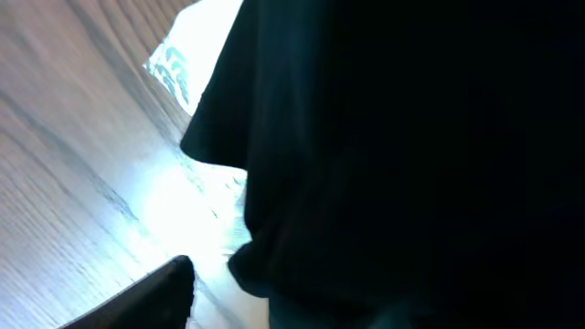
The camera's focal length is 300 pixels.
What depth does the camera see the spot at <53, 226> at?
That's 19 cm.
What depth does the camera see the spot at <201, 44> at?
That's 17 cm.
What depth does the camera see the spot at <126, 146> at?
That's 18 cm.
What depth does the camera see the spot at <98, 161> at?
That's 18 cm.
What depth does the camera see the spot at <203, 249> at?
That's 20 cm.
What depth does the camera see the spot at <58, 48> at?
That's 17 cm.
